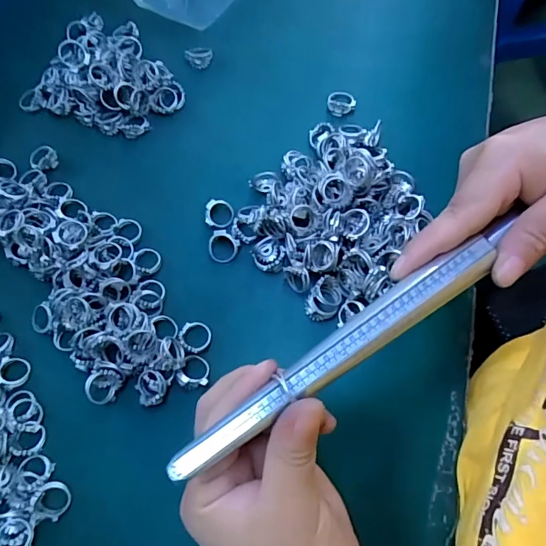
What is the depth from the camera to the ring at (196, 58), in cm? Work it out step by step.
Edge pixels: (184, 56), (213, 56)
True size across the view ≈ 2.6 cm
Size in the image = 213 − 184 = 29 px
Focal length ≈ 450 px
Depth = focal length × true size ÷ size in the image = 450 × 2.6 ÷ 29 = 40.3 cm
